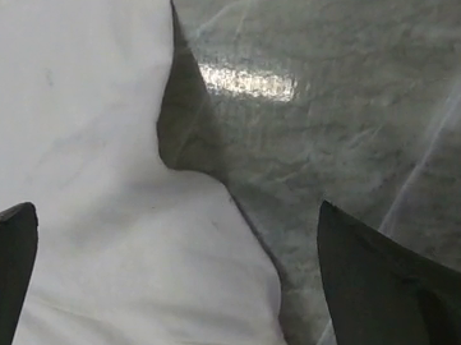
In the photo, does the cloth near x=5, y=84 appear to the left of the hand? Write 1 for yes and 0 for no. 1
How much approach distance remains between the fingertips and the cloth near x=5, y=84 (centimetres)? Roughly is fine. Just the number. 8
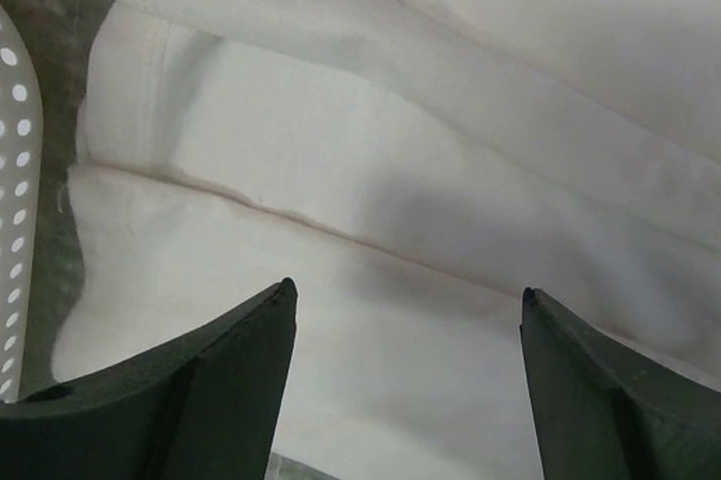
In the photo, does the white basket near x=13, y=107 appear to the left of the hand? Write 1 for yes and 0 for no. 1
How much approach distance remains between the fingertips and the white basket (centimetres)? Roughly is fine. Just the number. 6
